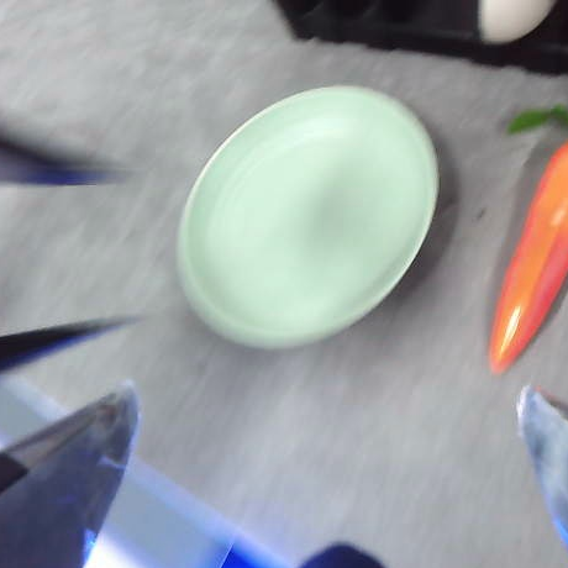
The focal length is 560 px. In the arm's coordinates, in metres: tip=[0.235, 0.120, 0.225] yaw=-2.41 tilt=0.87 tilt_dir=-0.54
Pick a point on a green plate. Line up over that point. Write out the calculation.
Green plate: at (311, 211)
Where the gripper would land: (456, 497)
Offset right in the picture ≈ -0.088 m
Offset up in the picture ≈ 0.207 m
Picture right, in the arm's axes = (cos(yaw), sin(yaw)) = (cos(-2.41), sin(-2.41)) = (-0.744, -0.668)
Picture up, in the arm's axes = (-sin(yaw), cos(yaw)) = (0.668, -0.744)
Move = offset right * picture right + offset up * picture up = -0.088 * (-0.744, -0.668) + 0.207 * (0.668, -0.744) = (0.204, -0.095) m
Target = tip + move = (0.235, 0.120) + (0.204, -0.095) = (0.439, 0.025) m
Length of the move = sqrt(0.204^2 + (-0.095)^2) = 0.225 m
Lined up to begin with (within 0.02 m)? 0.225 >= 0.02, so no
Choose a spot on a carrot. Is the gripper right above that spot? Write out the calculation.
Carrot: at (552, 247)
Where the gripper would land: (456, 497)
Offset right in the picture ≈ 0.072 m
Offset up in the picture ≈ 0.129 m
Picture right, in the arm's axes = (cos(yaw), sin(yaw)) = (cos(-2.41), sin(-2.41)) = (-0.744, -0.668)
Picture up, in the arm's axes = (-sin(yaw), cos(yaw)) = (0.668, -0.744)
Move = offset right * picture right + offset up * picture up = 0.072 * (-0.744, -0.668) + 0.129 * (0.668, -0.744) = (0.033, -0.144) m
Target = tip + move = (0.235, 0.120) + (0.033, -0.144) = (0.268, -0.024) m
Length of the move = sqrt(0.033^2 + (-0.144)^2) = 0.148 m
Lined up (within 0.02 m)? 0.148 >= 0.02, so no
